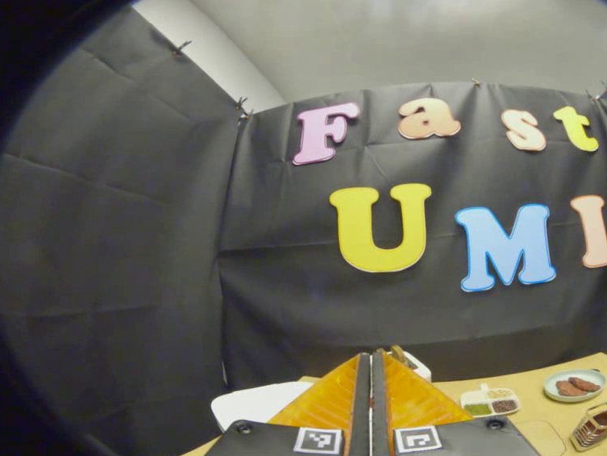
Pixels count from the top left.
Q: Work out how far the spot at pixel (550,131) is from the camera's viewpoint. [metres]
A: 0.643 metres
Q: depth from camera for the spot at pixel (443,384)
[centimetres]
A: 59.3 centimetres
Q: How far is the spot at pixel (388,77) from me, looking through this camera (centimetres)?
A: 239.7 centimetres
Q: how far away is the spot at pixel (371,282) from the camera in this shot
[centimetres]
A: 83.0 centimetres
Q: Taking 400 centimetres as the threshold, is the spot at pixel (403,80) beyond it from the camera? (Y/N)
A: N
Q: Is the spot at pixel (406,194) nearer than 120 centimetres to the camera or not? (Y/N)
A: Y
